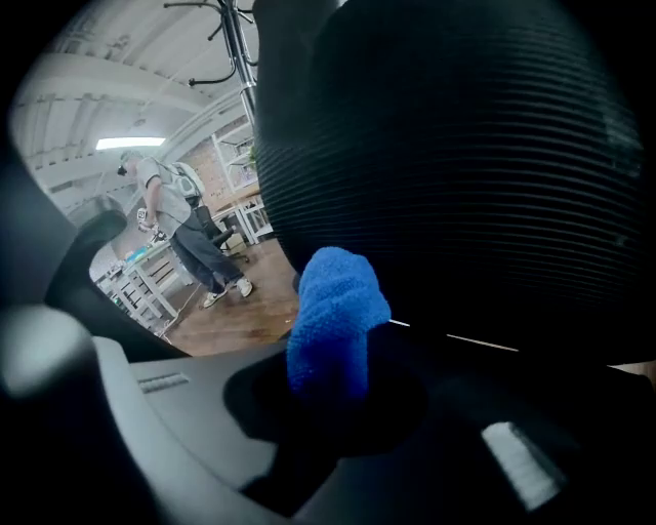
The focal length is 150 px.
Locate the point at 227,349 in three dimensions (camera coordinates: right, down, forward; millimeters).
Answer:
(-661, 568, 808)

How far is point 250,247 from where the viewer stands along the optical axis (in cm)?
240.0

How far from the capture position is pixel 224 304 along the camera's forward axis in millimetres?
1231

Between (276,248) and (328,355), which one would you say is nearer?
(328,355)

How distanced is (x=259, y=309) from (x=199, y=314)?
2.544 ft

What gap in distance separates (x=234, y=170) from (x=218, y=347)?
2.576m

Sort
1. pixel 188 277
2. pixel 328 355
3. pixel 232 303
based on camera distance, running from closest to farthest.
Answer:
pixel 328 355, pixel 232 303, pixel 188 277

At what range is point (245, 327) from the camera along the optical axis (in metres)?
0.937

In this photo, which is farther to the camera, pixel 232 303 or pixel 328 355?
pixel 232 303

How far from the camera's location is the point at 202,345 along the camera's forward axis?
34.27 inches

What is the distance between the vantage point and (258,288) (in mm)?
1288

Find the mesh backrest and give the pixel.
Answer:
(461, 184)

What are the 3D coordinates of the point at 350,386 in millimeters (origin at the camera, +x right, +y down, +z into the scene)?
(10, 64, 66)

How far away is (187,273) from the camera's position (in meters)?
1.852

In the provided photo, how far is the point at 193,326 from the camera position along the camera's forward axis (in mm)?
1063

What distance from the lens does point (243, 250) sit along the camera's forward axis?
236.0cm

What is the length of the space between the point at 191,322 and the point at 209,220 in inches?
53.10

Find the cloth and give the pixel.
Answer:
(333, 317)

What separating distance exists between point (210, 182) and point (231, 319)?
114.82 inches
